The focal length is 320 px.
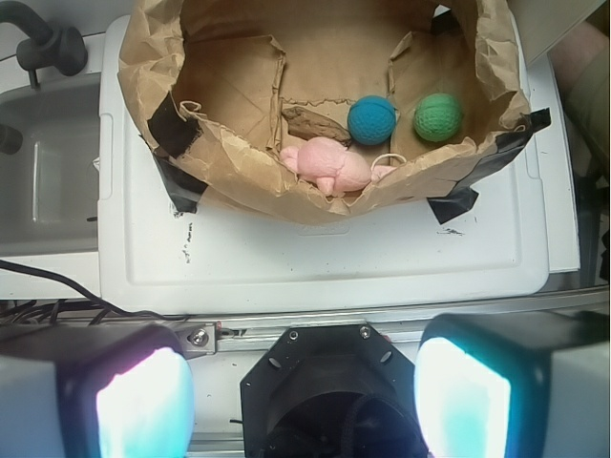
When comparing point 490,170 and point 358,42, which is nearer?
point 490,170

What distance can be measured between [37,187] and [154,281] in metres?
0.160

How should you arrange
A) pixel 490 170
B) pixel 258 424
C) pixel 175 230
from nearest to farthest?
pixel 490 170
pixel 258 424
pixel 175 230

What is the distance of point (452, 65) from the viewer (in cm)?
27.1

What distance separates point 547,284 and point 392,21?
0.925 ft

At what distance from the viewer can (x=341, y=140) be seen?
0.889 ft

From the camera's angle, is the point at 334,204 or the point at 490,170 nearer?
the point at 334,204

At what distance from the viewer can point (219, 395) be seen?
0.893 ft

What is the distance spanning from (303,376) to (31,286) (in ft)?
0.879

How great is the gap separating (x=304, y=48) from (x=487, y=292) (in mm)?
277

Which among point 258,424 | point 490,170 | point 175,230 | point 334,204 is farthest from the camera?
point 175,230

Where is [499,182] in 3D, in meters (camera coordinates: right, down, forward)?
(0.191, -0.046, 0.278)

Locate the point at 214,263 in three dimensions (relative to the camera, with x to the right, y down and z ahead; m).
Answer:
(-0.067, 0.027, 0.277)

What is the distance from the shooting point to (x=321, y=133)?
270 millimetres

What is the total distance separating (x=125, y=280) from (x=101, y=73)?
205mm

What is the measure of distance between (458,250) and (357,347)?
124mm

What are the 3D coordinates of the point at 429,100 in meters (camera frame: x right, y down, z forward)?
(0.113, -0.108, 0.251)

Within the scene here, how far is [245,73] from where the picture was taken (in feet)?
0.928

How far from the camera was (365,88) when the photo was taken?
28.6 centimetres

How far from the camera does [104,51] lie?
29.5 centimetres

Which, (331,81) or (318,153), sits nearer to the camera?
(318,153)

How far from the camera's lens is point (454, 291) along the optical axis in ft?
0.886

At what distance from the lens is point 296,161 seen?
26.0 cm
